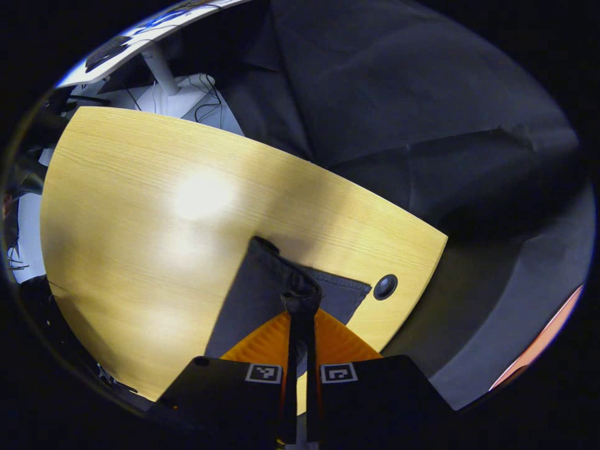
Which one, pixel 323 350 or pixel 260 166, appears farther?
pixel 260 166

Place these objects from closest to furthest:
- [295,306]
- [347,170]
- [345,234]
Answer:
[295,306] < [345,234] < [347,170]

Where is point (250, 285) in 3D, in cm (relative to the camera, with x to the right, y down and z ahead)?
(-5.8, 8.0, 21.7)

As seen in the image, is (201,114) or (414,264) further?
(201,114)

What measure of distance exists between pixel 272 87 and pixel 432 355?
3.461ft

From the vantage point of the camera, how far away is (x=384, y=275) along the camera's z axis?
0.974 ft

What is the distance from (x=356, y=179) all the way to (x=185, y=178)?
1.817ft

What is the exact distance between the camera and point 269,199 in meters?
0.219

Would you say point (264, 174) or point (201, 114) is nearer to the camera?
point (264, 174)

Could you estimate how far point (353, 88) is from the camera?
377 mm

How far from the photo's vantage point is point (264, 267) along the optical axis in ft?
0.687

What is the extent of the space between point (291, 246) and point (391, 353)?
1.294ft

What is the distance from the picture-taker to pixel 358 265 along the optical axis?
276mm

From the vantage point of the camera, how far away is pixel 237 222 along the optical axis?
214 millimetres

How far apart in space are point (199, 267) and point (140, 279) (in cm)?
9.1

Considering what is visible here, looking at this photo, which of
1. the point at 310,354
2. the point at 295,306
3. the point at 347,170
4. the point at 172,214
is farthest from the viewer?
the point at 347,170

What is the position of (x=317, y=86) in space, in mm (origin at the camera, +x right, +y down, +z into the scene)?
(47, -455, 446)

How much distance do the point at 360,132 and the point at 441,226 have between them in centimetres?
35.5

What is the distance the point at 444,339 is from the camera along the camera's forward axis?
0.241 meters

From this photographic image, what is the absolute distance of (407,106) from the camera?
31.8 cm

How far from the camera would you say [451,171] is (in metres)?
0.350

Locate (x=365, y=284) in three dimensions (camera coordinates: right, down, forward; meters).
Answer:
(0.101, 0.103, 0.284)
